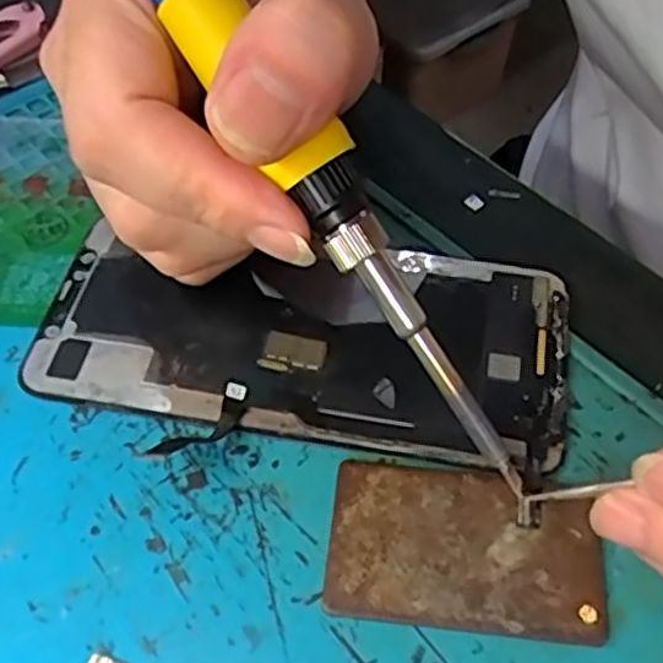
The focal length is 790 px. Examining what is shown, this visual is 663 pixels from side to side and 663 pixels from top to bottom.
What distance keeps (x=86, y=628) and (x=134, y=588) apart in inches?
0.48

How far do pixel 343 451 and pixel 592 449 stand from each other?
62 millimetres

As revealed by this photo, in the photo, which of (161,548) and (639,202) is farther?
(639,202)

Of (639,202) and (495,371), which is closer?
(495,371)

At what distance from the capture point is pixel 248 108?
14.7 cm

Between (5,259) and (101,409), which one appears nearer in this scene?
(101,409)

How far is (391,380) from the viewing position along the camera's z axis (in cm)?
20.1

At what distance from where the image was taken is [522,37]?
1.550 m

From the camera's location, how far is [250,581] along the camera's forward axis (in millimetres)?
174

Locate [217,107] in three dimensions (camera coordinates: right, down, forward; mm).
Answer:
(-21, -41, 148)

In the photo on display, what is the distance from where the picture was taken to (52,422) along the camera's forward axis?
197mm

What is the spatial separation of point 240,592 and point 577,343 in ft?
0.358

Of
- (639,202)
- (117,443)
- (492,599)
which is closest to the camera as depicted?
(492,599)

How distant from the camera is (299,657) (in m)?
0.164

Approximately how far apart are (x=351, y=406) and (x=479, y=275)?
0.187 ft

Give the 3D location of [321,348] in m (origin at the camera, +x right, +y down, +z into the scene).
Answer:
(-0.003, 0.005, 0.207)

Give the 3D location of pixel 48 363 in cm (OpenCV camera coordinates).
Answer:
(-7.4, 0.8, 20.7)

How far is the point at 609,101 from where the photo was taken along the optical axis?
382mm

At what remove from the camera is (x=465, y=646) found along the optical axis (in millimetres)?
165

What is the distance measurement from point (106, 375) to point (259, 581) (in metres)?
0.068

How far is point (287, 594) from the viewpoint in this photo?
17.2 cm

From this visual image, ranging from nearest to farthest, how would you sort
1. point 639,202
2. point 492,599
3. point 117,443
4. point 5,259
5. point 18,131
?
1. point 492,599
2. point 117,443
3. point 5,259
4. point 18,131
5. point 639,202

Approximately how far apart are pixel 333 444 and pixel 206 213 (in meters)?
0.065
